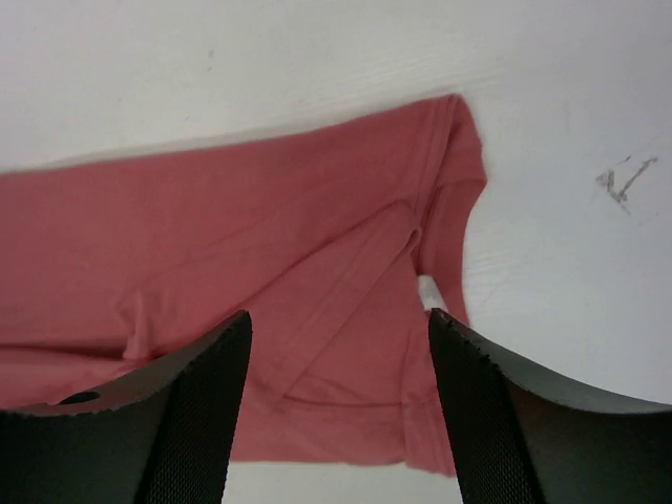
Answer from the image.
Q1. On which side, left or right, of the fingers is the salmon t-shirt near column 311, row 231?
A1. Left.

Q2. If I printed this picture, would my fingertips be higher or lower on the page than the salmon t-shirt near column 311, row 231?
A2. Lower.

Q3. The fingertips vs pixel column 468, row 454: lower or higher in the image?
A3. Higher.

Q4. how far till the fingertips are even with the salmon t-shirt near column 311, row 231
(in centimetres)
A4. 11.0 cm.

